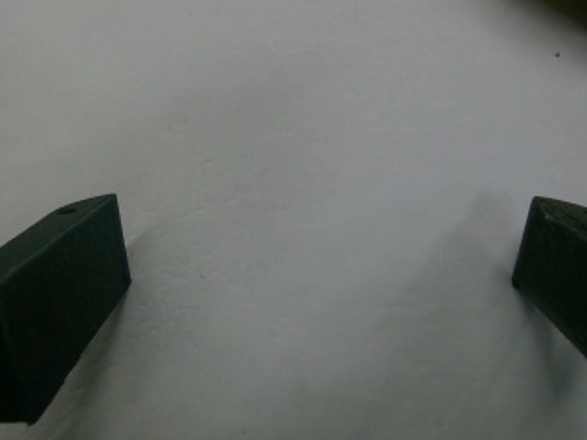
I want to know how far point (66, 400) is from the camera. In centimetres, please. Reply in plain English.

Somewhere near 8.5 centimeters.

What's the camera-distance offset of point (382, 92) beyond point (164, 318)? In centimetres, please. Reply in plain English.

Point (382, 92) sits 2.9 centimeters further back.

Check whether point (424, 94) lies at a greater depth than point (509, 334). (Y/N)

Y.

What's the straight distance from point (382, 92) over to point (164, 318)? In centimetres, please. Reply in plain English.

Roughly 8.9 centimeters in a straight line.

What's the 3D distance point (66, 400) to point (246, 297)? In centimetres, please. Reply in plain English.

Roughly 4.4 centimeters in a straight line.

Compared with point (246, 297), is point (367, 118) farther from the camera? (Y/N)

Y.

